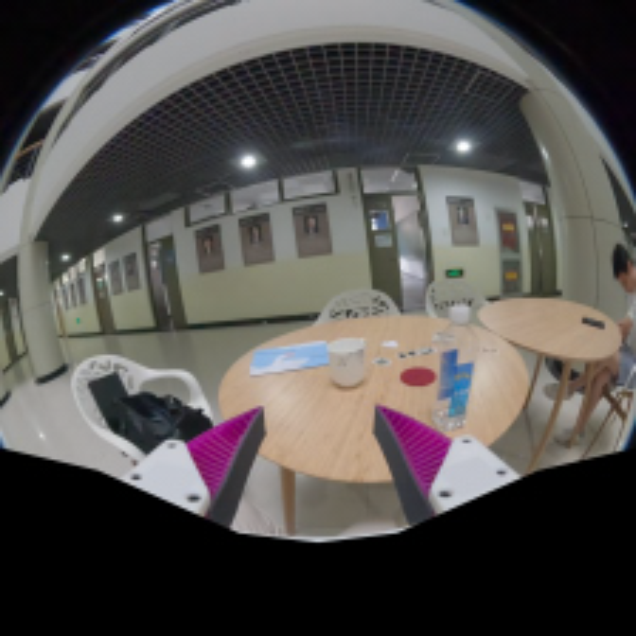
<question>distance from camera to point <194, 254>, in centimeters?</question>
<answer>400.1cm</answer>
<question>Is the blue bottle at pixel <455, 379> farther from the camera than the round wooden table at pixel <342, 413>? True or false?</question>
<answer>false</answer>
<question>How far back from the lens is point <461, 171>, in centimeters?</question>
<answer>354.5cm</answer>
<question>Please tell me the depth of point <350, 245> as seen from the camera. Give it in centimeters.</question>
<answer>404.8cm</answer>
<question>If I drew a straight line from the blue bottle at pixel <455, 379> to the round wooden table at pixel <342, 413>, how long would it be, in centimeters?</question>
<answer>23.0cm</answer>
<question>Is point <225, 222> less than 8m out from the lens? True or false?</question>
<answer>true</answer>
